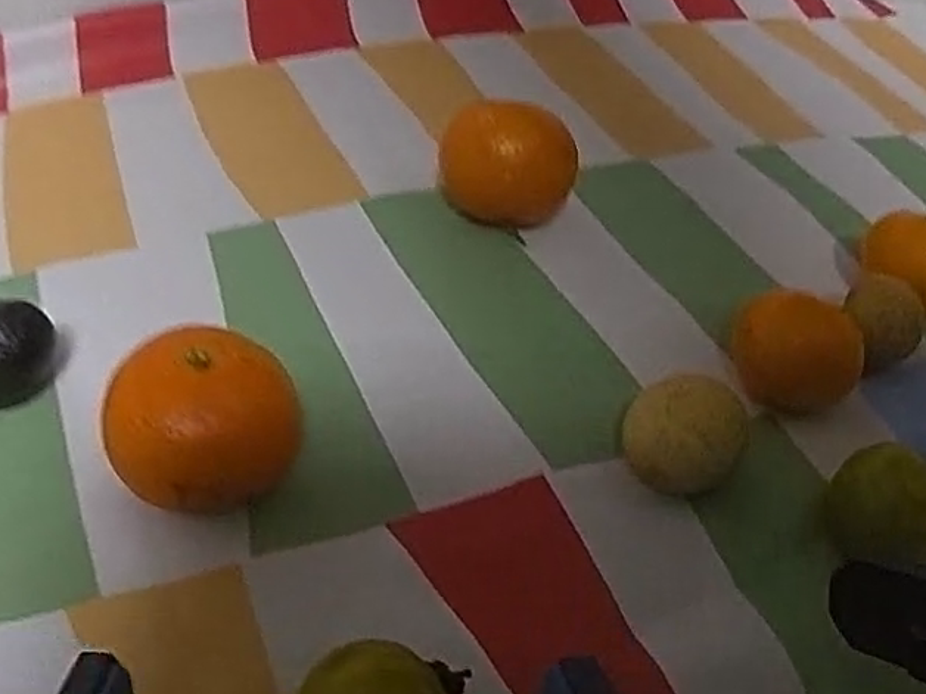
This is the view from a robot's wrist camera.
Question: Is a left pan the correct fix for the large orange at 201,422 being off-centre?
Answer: yes

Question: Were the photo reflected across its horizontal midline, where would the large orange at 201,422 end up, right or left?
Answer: left

